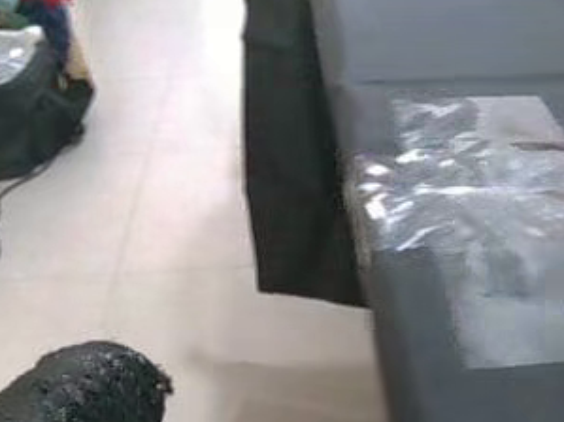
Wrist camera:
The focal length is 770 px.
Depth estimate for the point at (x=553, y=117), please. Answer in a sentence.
It's 27 centimetres away.
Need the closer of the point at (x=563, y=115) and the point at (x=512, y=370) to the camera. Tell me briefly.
Should be the point at (x=512, y=370).
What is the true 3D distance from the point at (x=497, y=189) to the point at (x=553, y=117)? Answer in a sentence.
It's about 6 centimetres.
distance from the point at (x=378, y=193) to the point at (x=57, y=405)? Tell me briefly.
About 16 centimetres, straight-line.
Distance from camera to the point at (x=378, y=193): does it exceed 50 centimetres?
no
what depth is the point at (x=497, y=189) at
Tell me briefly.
23 centimetres, roughly.
